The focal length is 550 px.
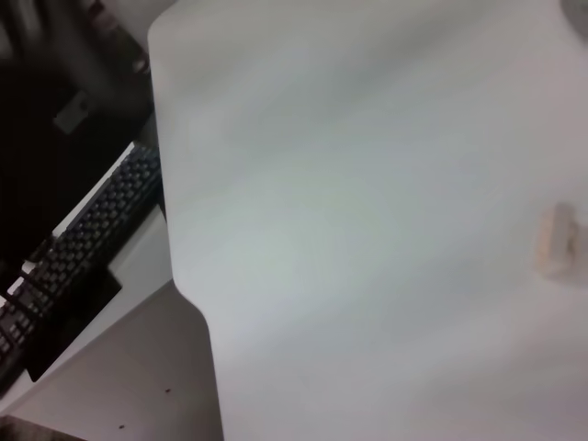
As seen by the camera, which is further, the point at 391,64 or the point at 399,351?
the point at 391,64

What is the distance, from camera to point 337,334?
317mm

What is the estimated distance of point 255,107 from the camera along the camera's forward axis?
0.472 m

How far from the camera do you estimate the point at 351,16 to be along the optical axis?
46.8cm

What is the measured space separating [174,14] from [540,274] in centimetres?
52.8

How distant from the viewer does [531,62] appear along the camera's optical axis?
347 millimetres

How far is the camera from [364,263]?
333mm

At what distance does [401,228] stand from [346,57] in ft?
0.576

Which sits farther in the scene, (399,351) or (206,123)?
(206,123)

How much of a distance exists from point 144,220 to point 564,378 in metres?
0.646

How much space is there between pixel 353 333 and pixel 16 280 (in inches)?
23.44

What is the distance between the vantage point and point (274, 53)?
0.499 m

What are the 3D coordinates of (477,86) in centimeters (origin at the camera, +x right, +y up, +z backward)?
(11.3, 8.8, -35.8)

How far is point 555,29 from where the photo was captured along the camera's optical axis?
350 millimetres

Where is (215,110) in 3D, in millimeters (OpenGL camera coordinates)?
(-76, 102, -502)

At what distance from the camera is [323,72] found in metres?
0.449

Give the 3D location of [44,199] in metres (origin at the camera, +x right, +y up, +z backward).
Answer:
(-0.323, 0.031, -0.711)

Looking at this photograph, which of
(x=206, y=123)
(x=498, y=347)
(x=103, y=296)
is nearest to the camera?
(x=498, y=347)

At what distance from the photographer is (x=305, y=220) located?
1.232 ft

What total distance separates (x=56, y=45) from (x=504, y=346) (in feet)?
1.964

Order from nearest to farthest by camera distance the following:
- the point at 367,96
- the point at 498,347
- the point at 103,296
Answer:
the point at 498,347 < the point at 367,96 < the point at 103,296

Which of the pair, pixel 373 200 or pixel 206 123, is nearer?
pixel 373 200

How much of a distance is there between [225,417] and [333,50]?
0.964 ft
